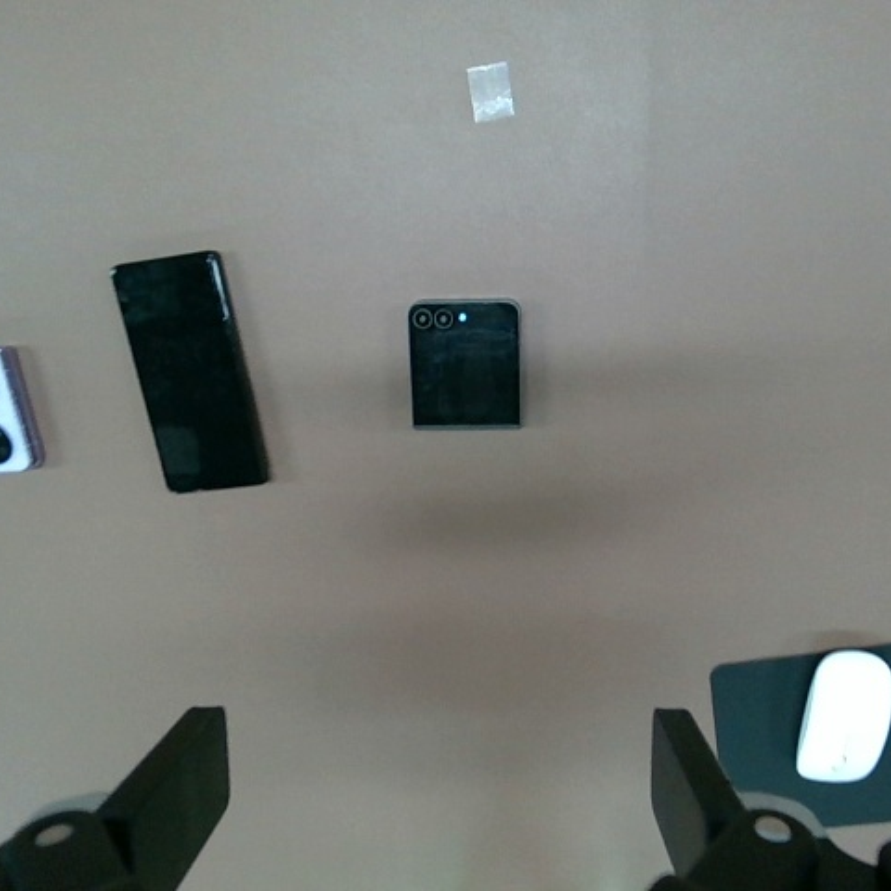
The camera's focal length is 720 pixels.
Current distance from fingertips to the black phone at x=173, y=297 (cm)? 38.9
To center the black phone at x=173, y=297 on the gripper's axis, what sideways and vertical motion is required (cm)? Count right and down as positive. [-19.2, -13.6]
